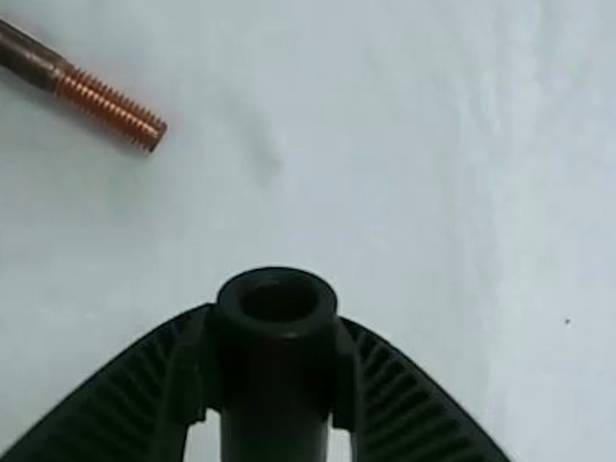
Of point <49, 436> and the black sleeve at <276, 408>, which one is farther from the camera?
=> the black sleeve at <276, 408>
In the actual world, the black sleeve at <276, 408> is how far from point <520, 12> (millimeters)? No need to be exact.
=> 115 mm
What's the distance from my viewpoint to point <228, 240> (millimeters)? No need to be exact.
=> 195 mm
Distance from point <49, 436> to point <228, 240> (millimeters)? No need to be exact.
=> 100 mm
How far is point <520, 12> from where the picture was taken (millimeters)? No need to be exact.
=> 182 mm
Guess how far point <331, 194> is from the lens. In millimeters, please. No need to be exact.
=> 192 mm
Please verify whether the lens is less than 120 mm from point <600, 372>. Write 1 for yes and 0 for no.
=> 0
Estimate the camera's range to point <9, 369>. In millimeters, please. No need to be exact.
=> 203 mm
